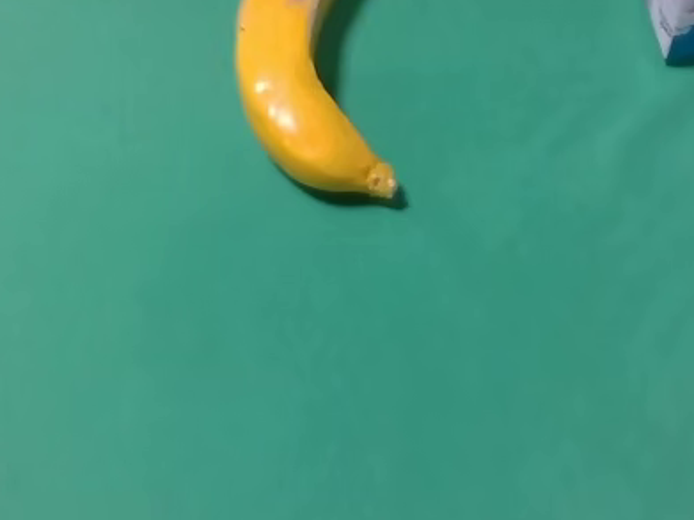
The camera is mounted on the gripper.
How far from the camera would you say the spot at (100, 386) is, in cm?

approx. 39.0 cm

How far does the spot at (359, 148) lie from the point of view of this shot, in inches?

approx. 16.3 in

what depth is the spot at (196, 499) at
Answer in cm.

approx. 36.7 cm

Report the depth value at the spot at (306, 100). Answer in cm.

approx. 41.9 cm

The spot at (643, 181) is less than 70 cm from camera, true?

yes

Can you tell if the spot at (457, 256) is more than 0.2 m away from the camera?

yes

